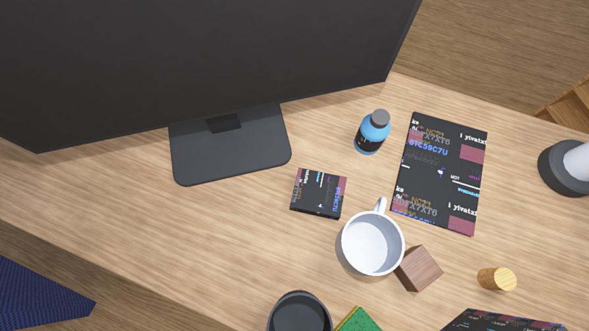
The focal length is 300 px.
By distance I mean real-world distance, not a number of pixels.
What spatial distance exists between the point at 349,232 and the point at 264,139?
227 mm

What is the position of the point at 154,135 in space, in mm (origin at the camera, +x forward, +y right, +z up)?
(579, -269, 58)

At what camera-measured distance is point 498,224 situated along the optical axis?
0.52 metres

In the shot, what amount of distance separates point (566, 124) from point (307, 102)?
4.308ft

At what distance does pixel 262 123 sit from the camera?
22.70 inches

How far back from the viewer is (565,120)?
128.1cm

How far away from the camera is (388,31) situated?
40.6 cm

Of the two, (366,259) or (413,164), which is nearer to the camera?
(366,259)

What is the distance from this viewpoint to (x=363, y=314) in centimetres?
44.2

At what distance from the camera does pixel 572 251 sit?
50.4 cm

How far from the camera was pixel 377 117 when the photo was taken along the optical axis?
478mm

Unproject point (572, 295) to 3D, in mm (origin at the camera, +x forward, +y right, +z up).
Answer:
(480, 445, -208)

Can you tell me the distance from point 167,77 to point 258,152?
21.4cm

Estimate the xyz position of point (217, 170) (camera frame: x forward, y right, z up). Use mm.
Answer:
(543, -139, -9)

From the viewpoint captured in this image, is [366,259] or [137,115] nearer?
[137,115]

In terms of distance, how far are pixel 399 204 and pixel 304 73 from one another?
0.28 m

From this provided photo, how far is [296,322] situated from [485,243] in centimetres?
34.2

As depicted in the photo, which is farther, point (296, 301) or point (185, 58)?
point (296, 301)

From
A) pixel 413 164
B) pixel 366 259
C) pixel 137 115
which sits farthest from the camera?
pixel 413 164

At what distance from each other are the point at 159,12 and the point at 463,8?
7.086 feet

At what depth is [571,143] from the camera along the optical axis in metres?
0.54

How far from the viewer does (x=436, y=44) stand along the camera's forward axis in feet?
5.87

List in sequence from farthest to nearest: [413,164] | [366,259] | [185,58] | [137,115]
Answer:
[413,164] > [366,259] > [137,115] > [185,58]
